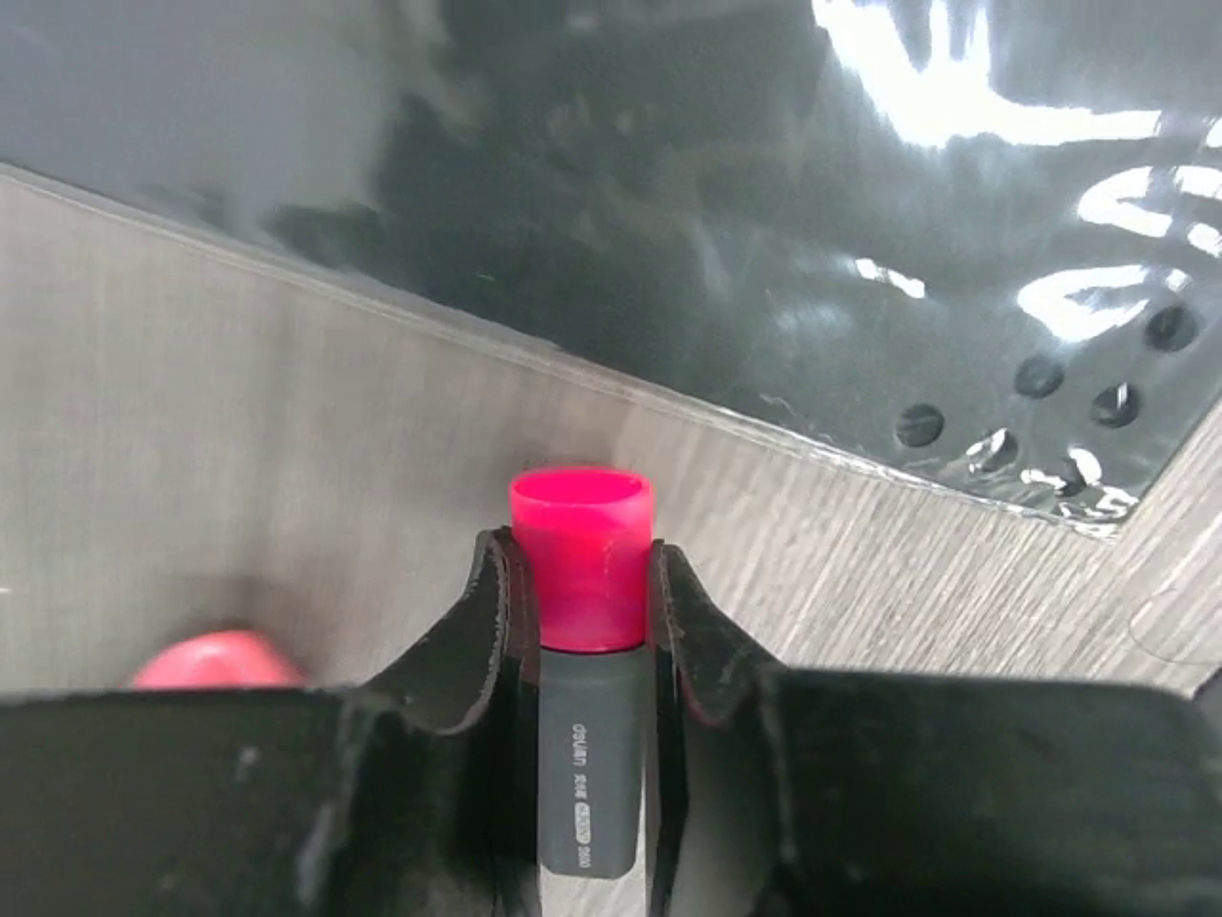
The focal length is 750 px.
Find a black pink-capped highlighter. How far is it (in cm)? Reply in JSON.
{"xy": [583, 520], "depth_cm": 12.5}
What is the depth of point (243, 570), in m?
0.166
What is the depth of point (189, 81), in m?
0.118
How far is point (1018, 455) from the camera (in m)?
0.141
